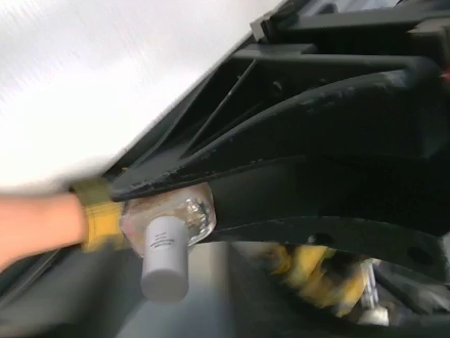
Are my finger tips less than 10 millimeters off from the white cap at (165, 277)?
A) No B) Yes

A)

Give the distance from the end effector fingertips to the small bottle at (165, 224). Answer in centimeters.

0.8 centimeters.

